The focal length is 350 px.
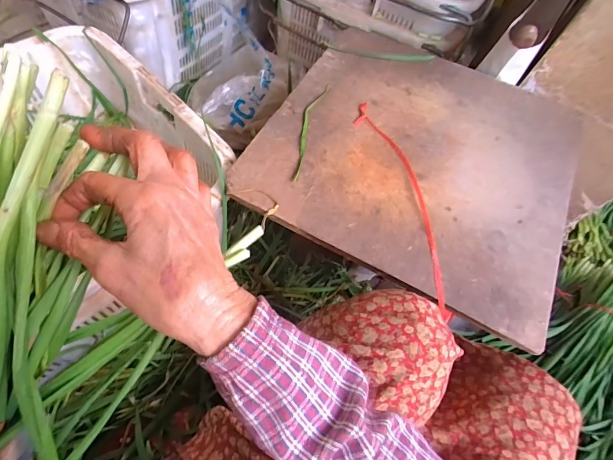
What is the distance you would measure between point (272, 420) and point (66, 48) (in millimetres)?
727

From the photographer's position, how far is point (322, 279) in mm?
771

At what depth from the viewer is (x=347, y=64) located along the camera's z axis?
591mm

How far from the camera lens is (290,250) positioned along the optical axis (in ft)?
2.44

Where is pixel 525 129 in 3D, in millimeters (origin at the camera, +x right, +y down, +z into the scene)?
(331, -153, 563)

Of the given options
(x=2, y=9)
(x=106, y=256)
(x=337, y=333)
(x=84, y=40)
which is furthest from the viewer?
(x=2, y=9)

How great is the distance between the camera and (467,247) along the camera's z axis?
455 millimetres

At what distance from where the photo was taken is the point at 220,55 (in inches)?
40.08

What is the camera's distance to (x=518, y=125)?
56.7cm

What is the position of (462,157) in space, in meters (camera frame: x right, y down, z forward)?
(0.223, -0.104, 0.525)

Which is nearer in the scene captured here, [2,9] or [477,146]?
[477,146]

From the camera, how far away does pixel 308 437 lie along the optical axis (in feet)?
0.62

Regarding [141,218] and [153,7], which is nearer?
[141,218]

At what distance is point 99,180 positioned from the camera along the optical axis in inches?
7.52

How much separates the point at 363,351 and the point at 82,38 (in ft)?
2.28

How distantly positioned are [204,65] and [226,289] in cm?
97.7

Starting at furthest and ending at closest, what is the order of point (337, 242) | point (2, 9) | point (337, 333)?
point (2, 9) > point (337, 242) > point (337, 333)

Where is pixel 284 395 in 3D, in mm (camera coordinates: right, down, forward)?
(-12, 86, 179)

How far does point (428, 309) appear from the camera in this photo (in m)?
0.37

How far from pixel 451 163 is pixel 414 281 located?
20.0cm

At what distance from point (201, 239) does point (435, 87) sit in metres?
0.54

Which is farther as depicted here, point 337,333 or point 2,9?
point 2,9

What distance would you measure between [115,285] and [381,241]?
1.086ft
